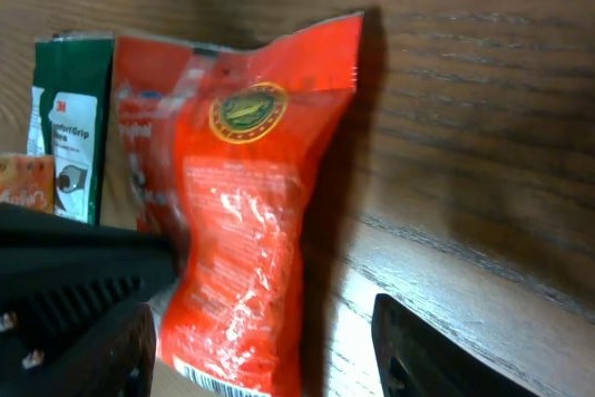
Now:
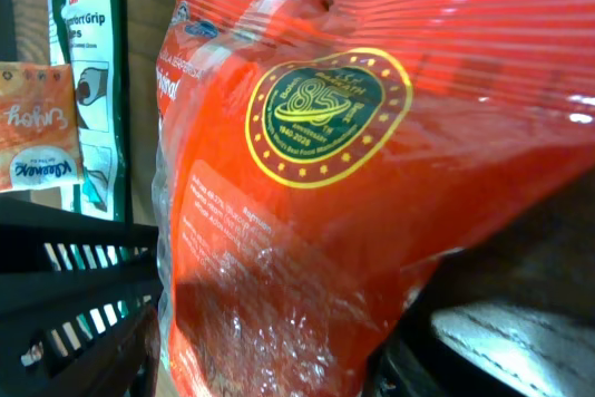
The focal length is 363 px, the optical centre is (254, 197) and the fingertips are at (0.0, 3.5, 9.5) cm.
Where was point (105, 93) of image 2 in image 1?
[83, 187]
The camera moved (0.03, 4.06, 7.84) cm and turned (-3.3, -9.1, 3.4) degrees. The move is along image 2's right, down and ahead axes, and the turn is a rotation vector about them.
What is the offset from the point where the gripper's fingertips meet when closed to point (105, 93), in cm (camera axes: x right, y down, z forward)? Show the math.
Match in image 1: (83, 187)
Lens distortion: small
Without the rotation = (83, 187) rotated by (3.3, 9.1, -3.4) degrees = (148, 175)
Shift in y = 175 - 93 = 82 px
Pixels from centre = 175 - 197 = -22 px
Depth = (focal length * move down - pixels from centre * move ahead) / shift = (363 * 4.06 - (-22) * 7.84) / 82 = (1473.78 - (-172.48)) / 82 = 1646.26 / 82 = 20.1 cm
Right of the camera = (x - centre x) * depth / focal length = (105 - 254) * 20.1 / 363 = -8.3 cm
Down from the camera = (y - centre y) * depth / focal length = (93 - 197) * 20.1 / 363 = -5.8 cm
From the fingertips = (right, down, depth) - fingertips = (-8.3, -5.8, 20.1) - (0.0, 3.5, 9.5) = (-8.3, -9.3, 10.6) cm
Is that point where the fingertips would close? no
